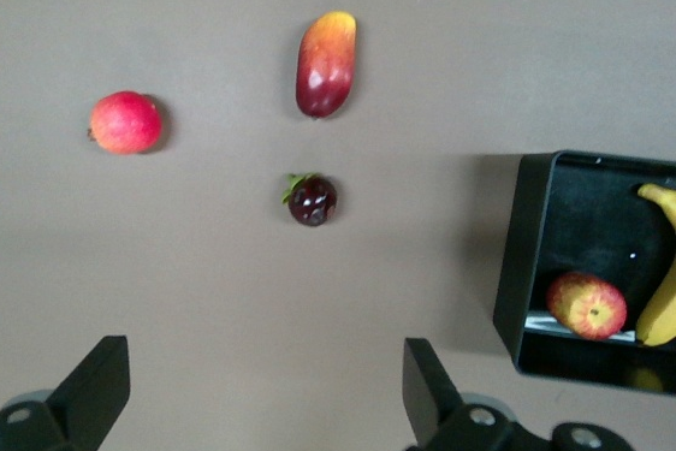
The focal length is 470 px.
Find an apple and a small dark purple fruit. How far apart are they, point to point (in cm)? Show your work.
Apple: at (586, 303), depth ≈ 50.9 cm
Small dark purple fruit: at (310, 193), depth ≈ 53.6 cm
Gap across the image ≈ 32.6 cm
Depth gap = 53.6 − 50.9 = 2.7 cm
Total distance = √(gap across the image² + depth gap²) = √(32.6² + 2.7²) = 32.7 cm
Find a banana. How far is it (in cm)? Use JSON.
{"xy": [656, 325], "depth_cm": 53.8}
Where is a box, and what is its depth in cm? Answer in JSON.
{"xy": [581, 217], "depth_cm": 56.0}
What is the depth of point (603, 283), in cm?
51.8
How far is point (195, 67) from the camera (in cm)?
58.0
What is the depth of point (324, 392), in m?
0.622
